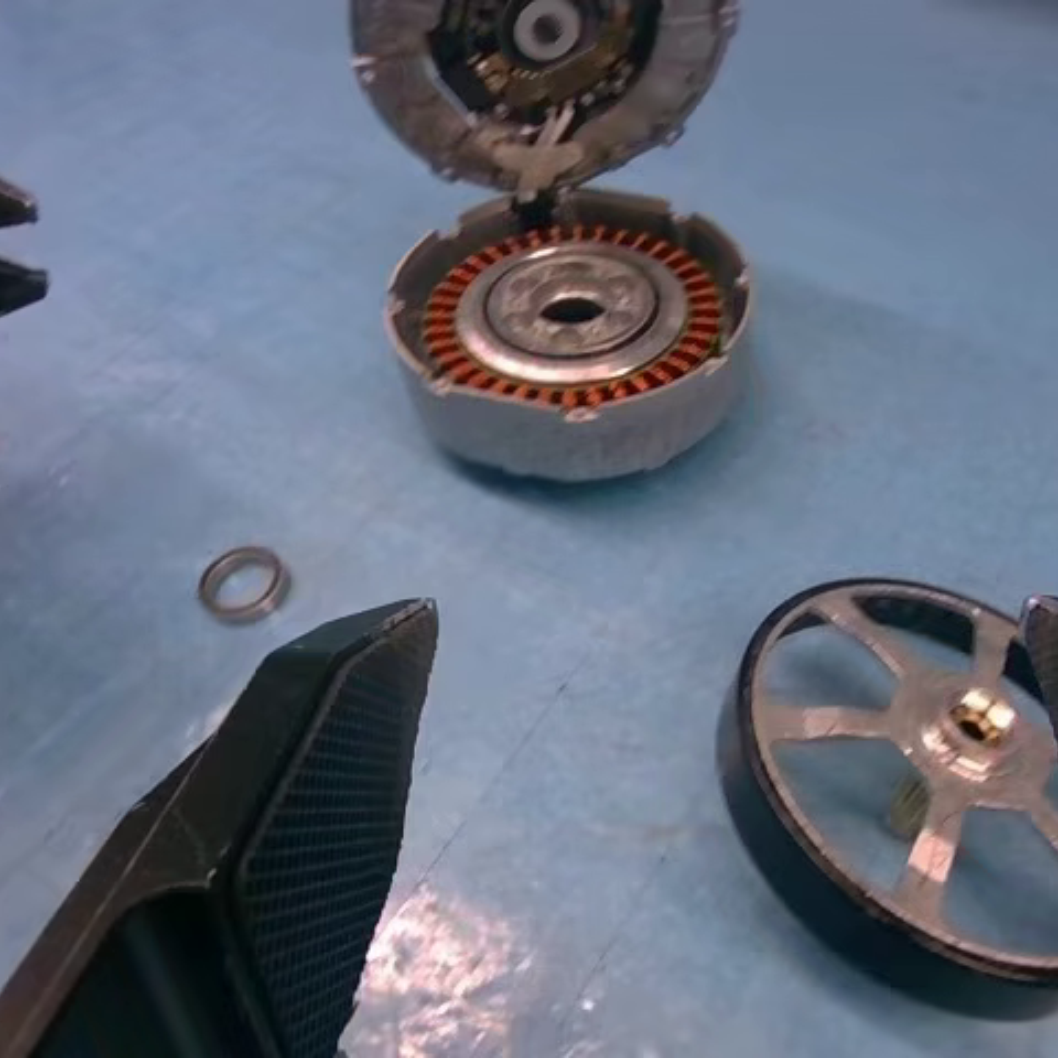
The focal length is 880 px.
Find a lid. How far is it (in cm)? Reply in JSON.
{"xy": [523, 98], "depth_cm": 22.3}
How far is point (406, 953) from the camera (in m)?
0.16
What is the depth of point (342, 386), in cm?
25.1
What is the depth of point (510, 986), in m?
0.16
